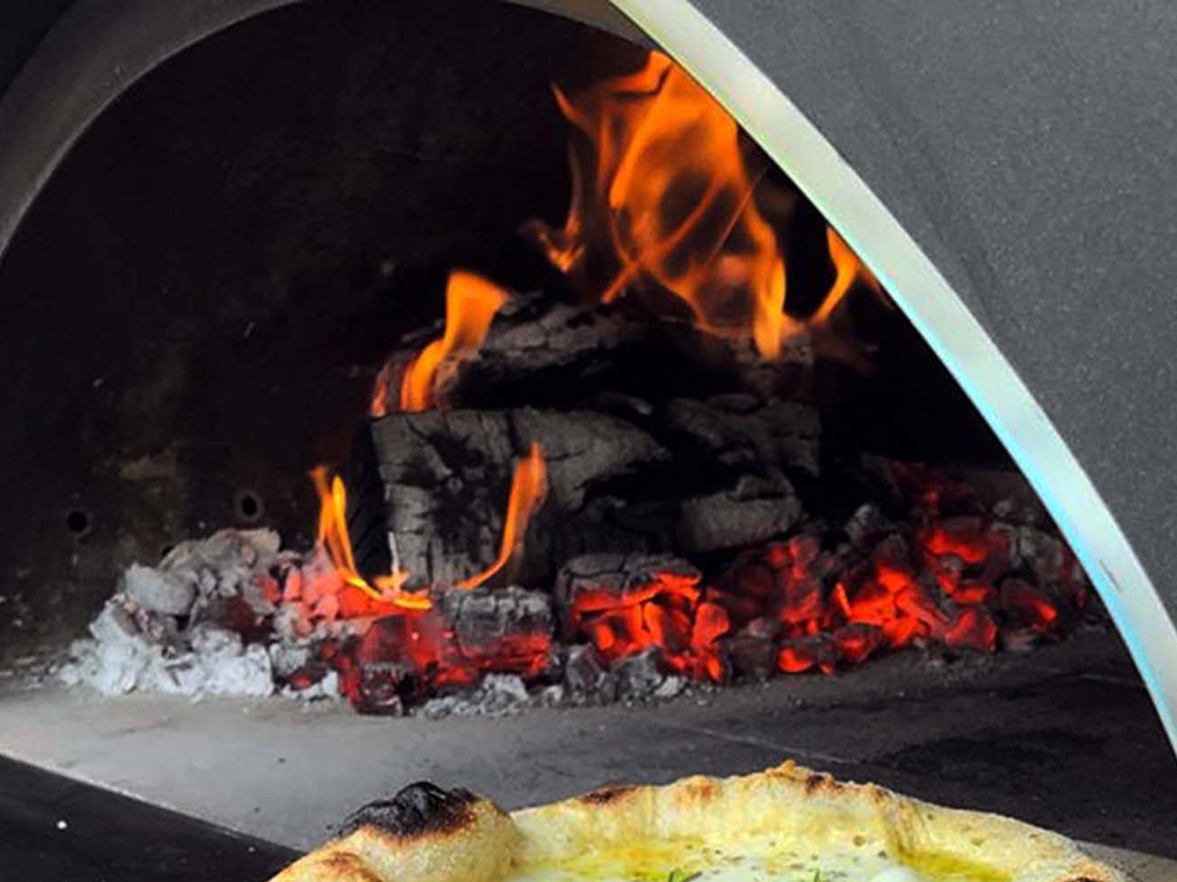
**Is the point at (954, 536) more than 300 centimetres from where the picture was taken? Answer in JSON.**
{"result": false}

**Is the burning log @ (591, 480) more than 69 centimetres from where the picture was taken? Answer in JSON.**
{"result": true}

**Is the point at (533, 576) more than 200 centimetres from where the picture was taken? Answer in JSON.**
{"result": false}

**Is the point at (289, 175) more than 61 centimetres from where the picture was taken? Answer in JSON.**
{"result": true}

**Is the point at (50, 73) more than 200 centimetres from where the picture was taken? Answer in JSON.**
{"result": false}

